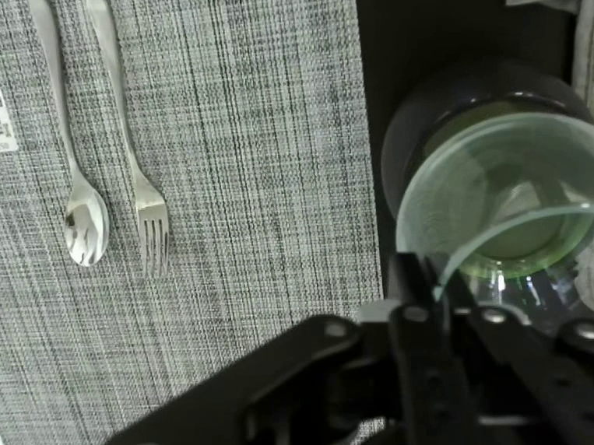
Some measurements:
The point at (219, 60) is it farther from camera than the point at (117, 380)?
1. Yes
2. No
-> 2
depth from camera for the point at (391, 78)
1. 3 inches
2. 1 inch
3. 6 inches
4. 13 inches
-> 4
Roughly how far is the point at (75, 428) from the point at (462, 2) in the actual scene?
1. 17 inches
2. 8 inches
3. 38 inches
-> 1
Depth of the point at (75, 428) from the viewer?
1. 38 inches
2. 19 inches
3. 77 inches
4. 9 inches
-> 2
How far is the point at (228, 176) from me, looking through this camera?
1. 15 inches
2. 31 inches
-> 1
